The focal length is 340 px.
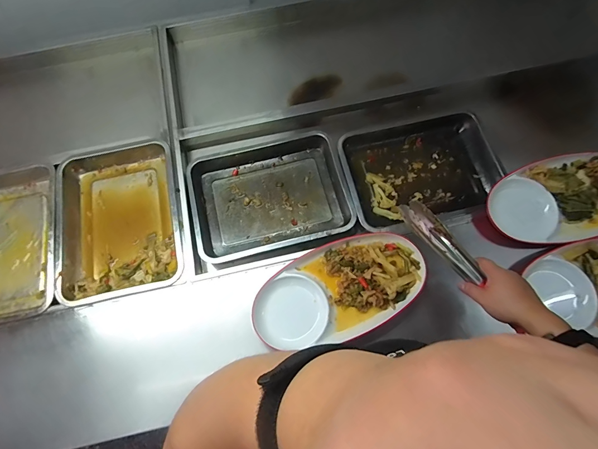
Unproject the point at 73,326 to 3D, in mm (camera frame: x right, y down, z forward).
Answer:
(-445, 201, 671)

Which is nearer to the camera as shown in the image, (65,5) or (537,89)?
(537,89)

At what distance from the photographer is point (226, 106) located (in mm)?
1025

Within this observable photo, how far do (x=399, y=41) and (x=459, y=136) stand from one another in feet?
1.953

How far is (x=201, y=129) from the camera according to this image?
81.9 cm

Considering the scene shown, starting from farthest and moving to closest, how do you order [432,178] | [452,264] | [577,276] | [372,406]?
[432,178]
[577,276]
[452,264]
[372,406]

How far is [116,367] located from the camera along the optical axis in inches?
25.74

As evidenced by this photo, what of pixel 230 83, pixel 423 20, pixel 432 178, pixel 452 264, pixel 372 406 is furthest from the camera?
pixel 423 20

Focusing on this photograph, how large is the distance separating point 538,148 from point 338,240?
0.784 meters

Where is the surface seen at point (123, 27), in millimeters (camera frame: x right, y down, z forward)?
(-952, -1064, 1835)

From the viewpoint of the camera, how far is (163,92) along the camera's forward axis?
33.35 inches

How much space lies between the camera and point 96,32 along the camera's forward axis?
6.059ft

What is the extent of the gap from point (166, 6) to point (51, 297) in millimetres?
1642

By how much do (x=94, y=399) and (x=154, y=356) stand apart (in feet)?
0.397

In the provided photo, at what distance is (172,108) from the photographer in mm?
835

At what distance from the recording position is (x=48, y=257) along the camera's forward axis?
730 mm

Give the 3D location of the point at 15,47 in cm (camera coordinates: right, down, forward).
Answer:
(-149.6, -93.6, 179.1)

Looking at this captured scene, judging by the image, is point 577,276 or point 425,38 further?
point 425,38

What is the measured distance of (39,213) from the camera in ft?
2.588

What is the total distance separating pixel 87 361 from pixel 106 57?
2.731ft

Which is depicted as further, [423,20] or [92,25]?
[92,25]

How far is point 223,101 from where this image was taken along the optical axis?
1021 millimetres

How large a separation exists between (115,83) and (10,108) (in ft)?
1.171
